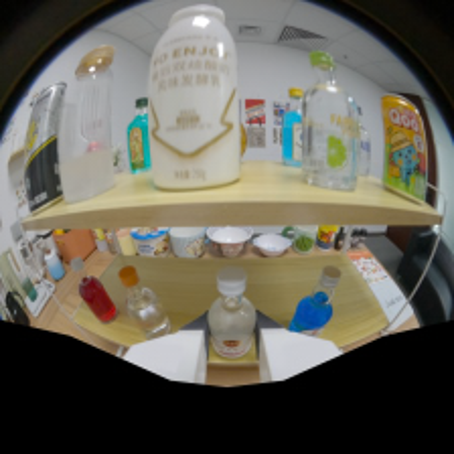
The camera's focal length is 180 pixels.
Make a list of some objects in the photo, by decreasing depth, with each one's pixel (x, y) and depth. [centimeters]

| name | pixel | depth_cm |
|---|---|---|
| white bowl | [272, 244] | 60.4 |
| white and blue cup | [155, 242] | 53.2 |
| white and blue cup | [185, 242] | 53.1 |
| white bowl | [230, 242] | 50.6 |
| blue liquid bottle | [138, 144] | 17.0 |
| red liquid bottle | [92, 290] | 15.5 |
| blue liquid bottle | [292, 118] | 15.1 |
| clear bottle with orange cap | [142, 305] | 14.4 |
| blue liquid bottle | [313, 313] | 13.5 |
| clear bottle with green cap | [331, 122] | 6.9 |

